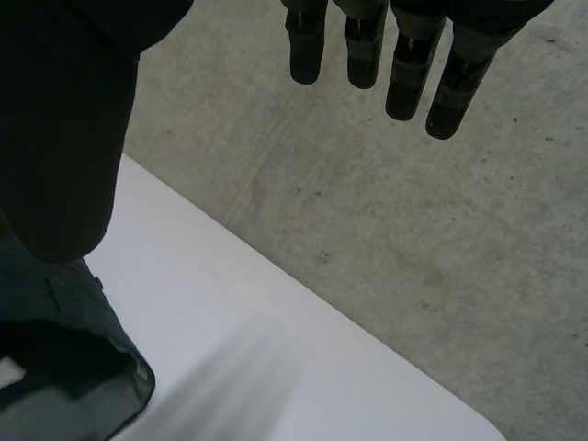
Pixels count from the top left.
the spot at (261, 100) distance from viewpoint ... 69.7 centimeters.
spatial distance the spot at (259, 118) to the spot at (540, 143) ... 48.2 centimeters.
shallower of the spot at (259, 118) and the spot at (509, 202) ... The spot at (509, 202).
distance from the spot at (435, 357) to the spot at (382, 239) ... 24.0 centimeters.
